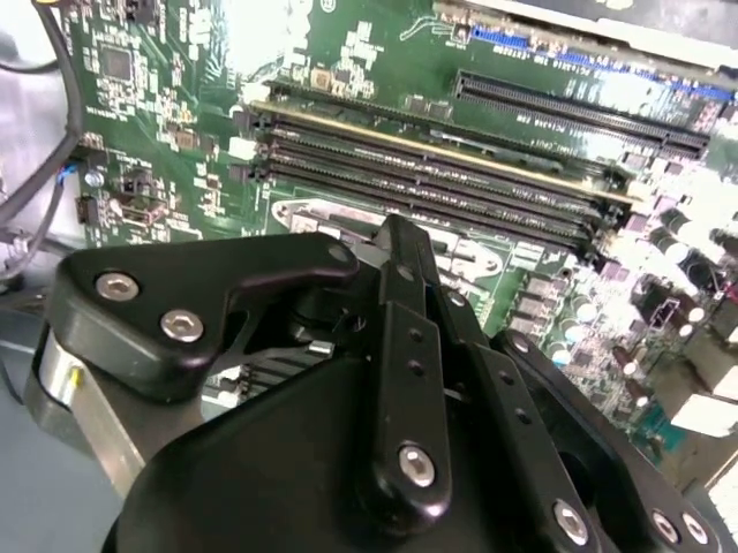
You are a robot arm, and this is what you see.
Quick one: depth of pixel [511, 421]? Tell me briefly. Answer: Pixel [511, 421] is at a depth of 79 millimeters.
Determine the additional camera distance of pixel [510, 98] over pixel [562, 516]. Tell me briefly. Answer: Compared with pixel [562, 516], pixel [510, 98] is farther from the lens by 93 millimeters.
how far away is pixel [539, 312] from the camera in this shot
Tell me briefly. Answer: The distance between the lens and pixel [539, 312] is 201 millimeters.
